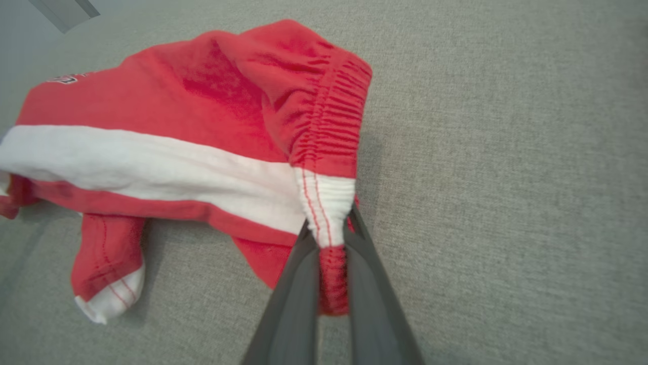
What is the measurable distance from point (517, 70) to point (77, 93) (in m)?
0.262

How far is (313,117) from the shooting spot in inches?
3.42

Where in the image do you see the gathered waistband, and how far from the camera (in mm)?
(328,127), 86 mm

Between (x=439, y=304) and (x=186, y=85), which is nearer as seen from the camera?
(x=439, y=304)

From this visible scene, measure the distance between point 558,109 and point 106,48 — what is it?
0.446 m

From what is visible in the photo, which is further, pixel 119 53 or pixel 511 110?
pixel 119 53

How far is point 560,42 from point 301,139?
0.193 meters

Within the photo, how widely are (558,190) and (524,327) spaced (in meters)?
0.064

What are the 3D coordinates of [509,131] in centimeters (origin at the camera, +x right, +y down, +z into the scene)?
(10.0, -2.6, 13.1)

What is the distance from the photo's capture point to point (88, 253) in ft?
0.399

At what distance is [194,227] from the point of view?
0.144 m

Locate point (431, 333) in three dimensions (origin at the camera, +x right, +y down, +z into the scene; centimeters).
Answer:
(4.4, 6.2, 9.9)

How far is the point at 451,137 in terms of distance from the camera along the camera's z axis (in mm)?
135

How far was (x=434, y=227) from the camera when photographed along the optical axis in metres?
0.116

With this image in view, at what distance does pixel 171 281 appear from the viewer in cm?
13.4

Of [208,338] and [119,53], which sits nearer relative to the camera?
[208,338]

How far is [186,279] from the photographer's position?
13.2cm

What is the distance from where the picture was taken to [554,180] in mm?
115
